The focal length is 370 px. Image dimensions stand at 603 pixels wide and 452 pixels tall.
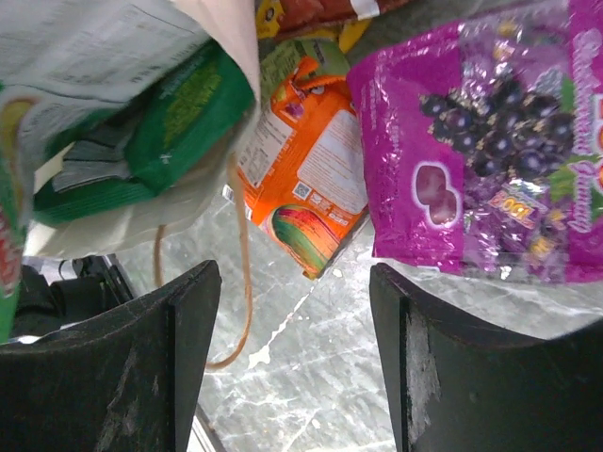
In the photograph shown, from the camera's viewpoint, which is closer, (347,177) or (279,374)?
(347,177)

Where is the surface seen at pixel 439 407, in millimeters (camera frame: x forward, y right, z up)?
(76, 27, -38)

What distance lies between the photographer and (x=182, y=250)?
0.442 metres

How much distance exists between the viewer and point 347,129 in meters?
0.269

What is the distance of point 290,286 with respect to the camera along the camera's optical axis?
0.348 meters

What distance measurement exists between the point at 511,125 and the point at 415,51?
7.0cm

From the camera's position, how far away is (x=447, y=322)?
0.084 m

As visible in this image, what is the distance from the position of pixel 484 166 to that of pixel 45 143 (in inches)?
10.93

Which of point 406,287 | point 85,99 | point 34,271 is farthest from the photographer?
point 34,271

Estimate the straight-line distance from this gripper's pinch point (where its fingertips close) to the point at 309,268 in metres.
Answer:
0.167

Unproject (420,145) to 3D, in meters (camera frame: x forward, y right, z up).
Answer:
(0.214, 0.065, 0.045)

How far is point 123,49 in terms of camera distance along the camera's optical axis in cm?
17.3

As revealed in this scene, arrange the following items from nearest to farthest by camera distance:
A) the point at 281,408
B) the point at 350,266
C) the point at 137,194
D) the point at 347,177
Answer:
the point at 137,194 → the point at 347,177 → the point at 350,266 → the point at 281,408

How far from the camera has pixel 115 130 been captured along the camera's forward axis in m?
0.281

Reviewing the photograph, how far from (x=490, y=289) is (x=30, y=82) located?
28.4cm

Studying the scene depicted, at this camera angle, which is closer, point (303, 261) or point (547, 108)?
point (547, 108)

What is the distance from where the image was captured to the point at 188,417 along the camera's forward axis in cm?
11.4

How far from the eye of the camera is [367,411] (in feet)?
0.998

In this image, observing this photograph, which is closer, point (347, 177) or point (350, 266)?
point (347, 177)

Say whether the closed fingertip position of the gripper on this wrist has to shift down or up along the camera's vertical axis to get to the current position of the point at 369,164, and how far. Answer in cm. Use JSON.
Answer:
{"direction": "up", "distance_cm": 5.4}

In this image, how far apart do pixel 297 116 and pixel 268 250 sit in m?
0.142

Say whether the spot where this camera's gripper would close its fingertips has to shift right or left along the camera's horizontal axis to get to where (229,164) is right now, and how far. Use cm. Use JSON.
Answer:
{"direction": "left", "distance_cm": 4.0}

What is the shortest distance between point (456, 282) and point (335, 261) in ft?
0.326

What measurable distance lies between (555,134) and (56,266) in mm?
662

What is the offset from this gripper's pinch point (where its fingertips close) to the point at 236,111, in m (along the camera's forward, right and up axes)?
(0.038, -0.034, 0.074)

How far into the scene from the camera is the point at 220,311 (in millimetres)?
405

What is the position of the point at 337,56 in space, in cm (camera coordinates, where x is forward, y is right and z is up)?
(28.9, 2.3, 13.1)
